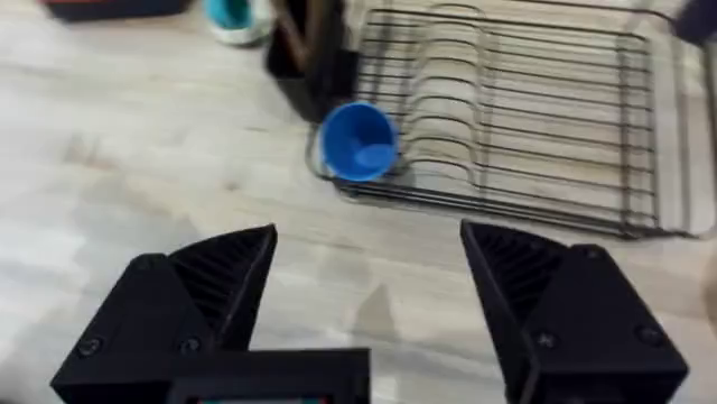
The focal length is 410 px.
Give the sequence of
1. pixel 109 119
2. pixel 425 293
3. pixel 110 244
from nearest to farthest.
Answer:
pixel 425 293 < pixel 110 244 < pixel 109 119

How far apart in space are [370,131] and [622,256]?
1.020 feet

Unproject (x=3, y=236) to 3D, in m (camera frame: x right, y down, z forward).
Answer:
(-0.455, 0.051, 0.518)

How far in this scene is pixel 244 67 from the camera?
1.869ft

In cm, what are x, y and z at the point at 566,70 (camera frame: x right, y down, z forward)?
(26.4, -16.4, 53.2)

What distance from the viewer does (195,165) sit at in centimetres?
52.8

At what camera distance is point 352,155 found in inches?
18.73

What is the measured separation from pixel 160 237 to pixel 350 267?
0.237 meters

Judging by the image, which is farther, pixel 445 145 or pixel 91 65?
pixel 91 65

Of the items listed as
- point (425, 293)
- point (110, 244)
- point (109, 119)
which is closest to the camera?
point (425, 293)

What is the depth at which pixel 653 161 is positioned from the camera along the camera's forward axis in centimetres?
48.4

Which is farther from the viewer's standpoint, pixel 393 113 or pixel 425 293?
pixel 393 113

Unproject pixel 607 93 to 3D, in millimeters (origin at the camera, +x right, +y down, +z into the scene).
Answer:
(309, -130, 517)

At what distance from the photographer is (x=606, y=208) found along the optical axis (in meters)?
0.470

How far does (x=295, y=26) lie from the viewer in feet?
1.545

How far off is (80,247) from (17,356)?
0.134m

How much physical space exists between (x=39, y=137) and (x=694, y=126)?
84.6 centimetres

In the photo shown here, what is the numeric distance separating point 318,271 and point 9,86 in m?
0.533

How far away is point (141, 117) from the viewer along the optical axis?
0.557 meters

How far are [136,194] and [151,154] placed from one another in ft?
0.186

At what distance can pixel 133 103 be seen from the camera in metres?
0.565

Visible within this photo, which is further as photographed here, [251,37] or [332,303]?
[251,37]

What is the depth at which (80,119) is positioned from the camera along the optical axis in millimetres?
564
